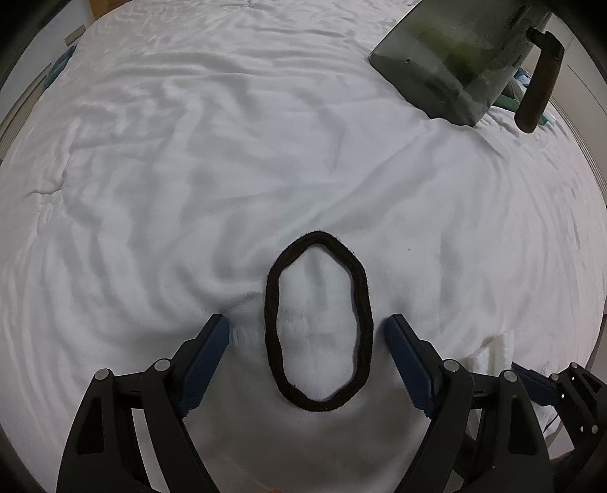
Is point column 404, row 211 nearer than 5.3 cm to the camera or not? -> No
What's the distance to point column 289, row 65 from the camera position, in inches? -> 6.2 in
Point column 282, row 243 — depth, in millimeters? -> 110 mm
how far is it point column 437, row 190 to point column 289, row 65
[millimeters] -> 166 mm
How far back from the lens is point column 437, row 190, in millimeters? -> 125 mm
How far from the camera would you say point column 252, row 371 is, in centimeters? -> 9.3 cm
